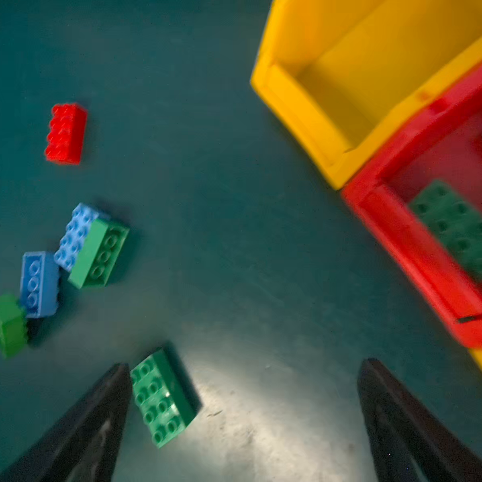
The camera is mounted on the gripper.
**Ranked by vertical place in the image, with rank 1 nearest the top edge, which of the blue lego at (38, 288) or the green lego at (159, 395) has the lower-numbered rank?**
the blue lego

**If the red lego at (68, 121) drifted to the right in the image, would it gain clearance from the green lego at (159, 395)?**
no

**If some code reports x(the red lego at (68, 121)) < x(the green lego at (159, 395)) for this photo, which way across the image, left or right, does its x-axis run?**
right

**Which way must the camera pan, left or right, for the yellow container at (357, 62) to leave the frame without ever passing the middle?**
left

